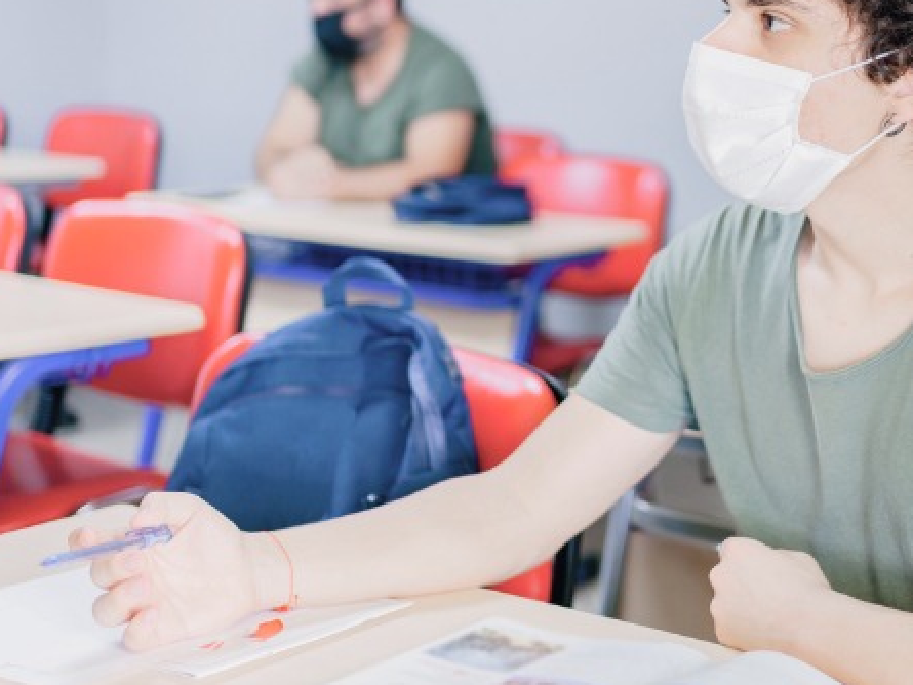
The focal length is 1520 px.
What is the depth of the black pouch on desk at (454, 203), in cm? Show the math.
Edge pixels: (392, 202), (532, 202)
True size ≈ 32.0 cm
Apparent size = 532 − 392 = 140 px
Distance from the camera = focal length × true size / apparent size = 1520 × 32.0 / 140 = 347.4 cm
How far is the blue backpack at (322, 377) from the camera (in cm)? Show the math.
Edge pixels: (165, 485), (462, 379)
True size ≈ 33.1 cm
Apparent size = √((462 − 165)² + (485 − 379)²) = 315 px
Distance from the camera = focal length × true size / apparent size = 1520 × 33.1 / 315 = 159.7 cm
